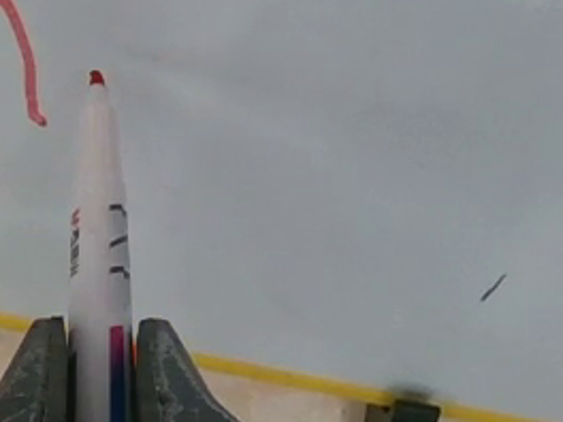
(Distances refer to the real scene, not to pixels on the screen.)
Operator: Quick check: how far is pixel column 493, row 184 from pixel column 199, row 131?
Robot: 6.8 cm
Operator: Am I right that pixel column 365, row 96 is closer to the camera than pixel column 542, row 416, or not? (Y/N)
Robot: Y
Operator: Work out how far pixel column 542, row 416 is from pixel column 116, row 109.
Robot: 15.7 cm
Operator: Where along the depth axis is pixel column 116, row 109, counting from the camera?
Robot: 21.1 cm
